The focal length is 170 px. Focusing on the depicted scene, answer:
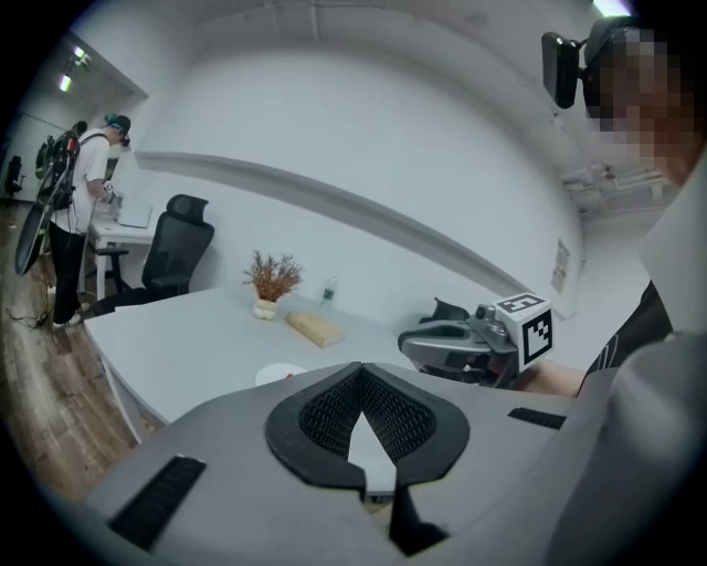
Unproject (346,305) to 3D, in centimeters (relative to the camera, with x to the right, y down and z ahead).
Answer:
(-6.9, 16.2, 114.3)

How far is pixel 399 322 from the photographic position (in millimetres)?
1188

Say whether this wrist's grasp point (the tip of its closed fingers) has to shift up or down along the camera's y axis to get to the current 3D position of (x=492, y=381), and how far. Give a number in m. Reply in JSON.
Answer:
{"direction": "down", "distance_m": 0.068}

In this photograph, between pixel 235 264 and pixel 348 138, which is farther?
pixel 235 264

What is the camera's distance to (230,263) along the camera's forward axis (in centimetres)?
103.6

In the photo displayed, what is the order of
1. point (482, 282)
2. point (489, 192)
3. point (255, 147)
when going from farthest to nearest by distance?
point (482, 282)
point (489, 192)
point (255, 147)

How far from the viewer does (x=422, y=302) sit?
1.186 m

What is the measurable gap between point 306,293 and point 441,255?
3.325 feet

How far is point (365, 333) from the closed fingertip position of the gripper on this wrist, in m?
0.821

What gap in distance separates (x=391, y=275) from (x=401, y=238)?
27.3 centimetres

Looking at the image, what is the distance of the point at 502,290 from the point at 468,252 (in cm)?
62.1

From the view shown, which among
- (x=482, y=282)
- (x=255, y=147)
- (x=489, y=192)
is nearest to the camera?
(x=255, y=147)

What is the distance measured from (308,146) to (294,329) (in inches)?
42.20

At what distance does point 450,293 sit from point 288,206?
1.345m

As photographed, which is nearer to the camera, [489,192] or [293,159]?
[293,159]

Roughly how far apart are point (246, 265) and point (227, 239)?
25.9cm

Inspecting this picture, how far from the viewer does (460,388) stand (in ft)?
0.213

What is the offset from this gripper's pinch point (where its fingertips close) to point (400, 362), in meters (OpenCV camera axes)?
(0.187, 0.301, 0.576)

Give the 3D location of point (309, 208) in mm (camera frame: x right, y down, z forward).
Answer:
(-313, -499, 1050)

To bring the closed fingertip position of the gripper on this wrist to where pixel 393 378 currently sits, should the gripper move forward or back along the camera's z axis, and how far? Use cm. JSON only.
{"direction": "back", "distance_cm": 2.2}

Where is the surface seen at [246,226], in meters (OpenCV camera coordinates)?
(-0.769, -0.396, 1.020)

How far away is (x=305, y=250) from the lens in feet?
3.536

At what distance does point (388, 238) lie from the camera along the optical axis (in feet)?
3.660

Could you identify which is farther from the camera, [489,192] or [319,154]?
[489,192]

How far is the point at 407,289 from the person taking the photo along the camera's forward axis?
1.164 metres

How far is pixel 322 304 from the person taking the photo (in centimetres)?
108.2

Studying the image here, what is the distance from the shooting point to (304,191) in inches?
40.74
